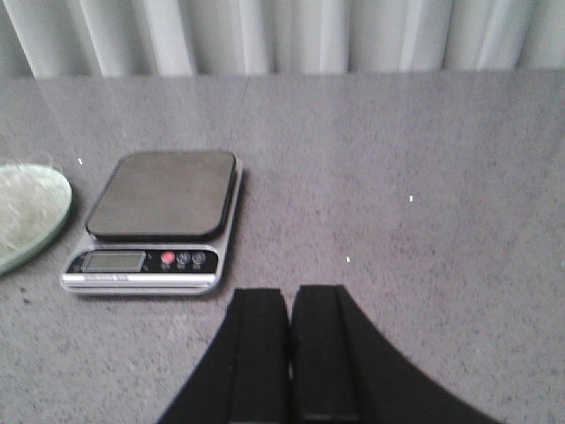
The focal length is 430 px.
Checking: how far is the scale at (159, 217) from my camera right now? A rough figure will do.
43 cm
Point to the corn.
I don't see any corn in this image.
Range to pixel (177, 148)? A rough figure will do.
59 cm
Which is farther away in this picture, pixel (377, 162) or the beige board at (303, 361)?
I can't answer that: there isn't a beige board in the photo.
